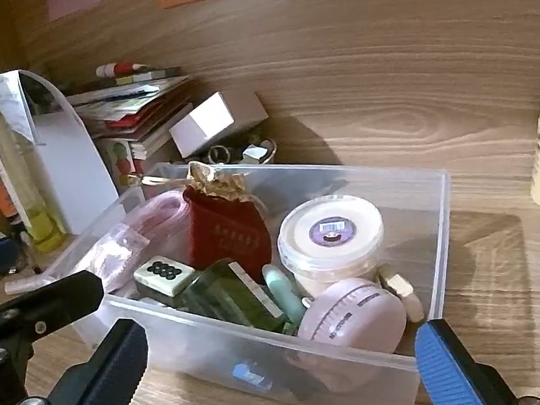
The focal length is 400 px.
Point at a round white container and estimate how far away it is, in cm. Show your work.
Location: (330, 239)
Endpoints: (280, 258), (382, 225)
Size in pixels = √((382 − 280)² + (258 − 225)²) = 107 px
True size ≈ 6.5 cm
Distance = focal length × true size ÷ size in pixels = 400 × 6.5 ÷ 107 = 24.3 cm
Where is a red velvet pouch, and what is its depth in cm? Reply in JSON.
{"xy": [225, 228], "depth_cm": 28.6}
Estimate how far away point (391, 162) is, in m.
0.40
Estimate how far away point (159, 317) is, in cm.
20.5
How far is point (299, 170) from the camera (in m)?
0.30
